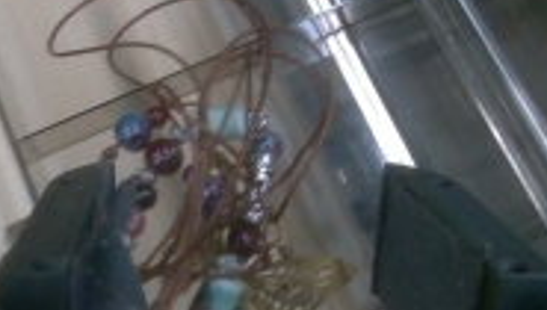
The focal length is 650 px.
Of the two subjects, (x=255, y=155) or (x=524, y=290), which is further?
(x=255, y=155)

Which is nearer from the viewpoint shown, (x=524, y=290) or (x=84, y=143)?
(x=524, y=290)

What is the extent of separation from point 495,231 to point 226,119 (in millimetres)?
89

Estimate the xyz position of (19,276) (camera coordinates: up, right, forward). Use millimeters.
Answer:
(-14, -28, 68)

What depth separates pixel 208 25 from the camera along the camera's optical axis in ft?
0.829

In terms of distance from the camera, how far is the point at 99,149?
233 mm

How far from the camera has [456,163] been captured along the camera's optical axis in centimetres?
24.7

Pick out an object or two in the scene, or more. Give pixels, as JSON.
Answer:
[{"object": "beaded cord necklace", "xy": [205, 181]}]

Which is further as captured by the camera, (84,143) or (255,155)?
(84,143)

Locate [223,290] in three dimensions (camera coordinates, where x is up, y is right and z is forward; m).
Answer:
(-0.032, -0.012, 0.150)

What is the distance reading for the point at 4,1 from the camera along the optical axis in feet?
0.785

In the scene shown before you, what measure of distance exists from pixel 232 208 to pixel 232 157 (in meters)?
0.013

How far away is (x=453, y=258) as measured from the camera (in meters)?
0.083

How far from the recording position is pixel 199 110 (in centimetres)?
16.1

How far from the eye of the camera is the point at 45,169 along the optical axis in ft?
0.737

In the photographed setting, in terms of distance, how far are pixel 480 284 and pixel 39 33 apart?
206mm

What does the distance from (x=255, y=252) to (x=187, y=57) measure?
4.51 inches

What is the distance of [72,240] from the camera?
0.251ft
